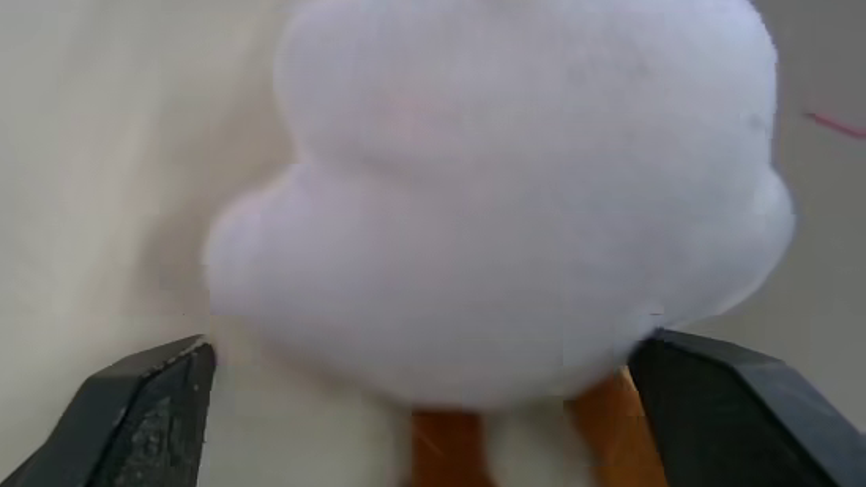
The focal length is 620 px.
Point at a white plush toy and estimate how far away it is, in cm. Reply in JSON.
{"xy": [511, 180], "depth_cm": 8.0}
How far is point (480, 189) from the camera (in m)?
0.08
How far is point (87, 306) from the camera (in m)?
0.12
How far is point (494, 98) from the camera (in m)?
0.08
